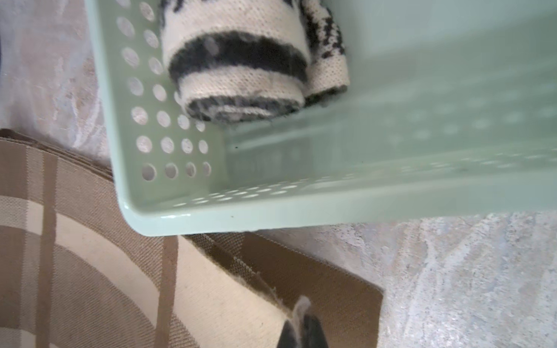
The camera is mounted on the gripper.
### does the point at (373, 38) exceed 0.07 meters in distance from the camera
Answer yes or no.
Yes.

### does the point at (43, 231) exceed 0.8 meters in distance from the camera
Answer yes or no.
No.

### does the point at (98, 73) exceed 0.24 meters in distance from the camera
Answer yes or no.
No.

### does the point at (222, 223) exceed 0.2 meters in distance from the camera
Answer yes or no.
No.

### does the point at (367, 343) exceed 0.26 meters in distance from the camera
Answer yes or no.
No.

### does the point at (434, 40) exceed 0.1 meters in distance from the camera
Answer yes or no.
Yes.

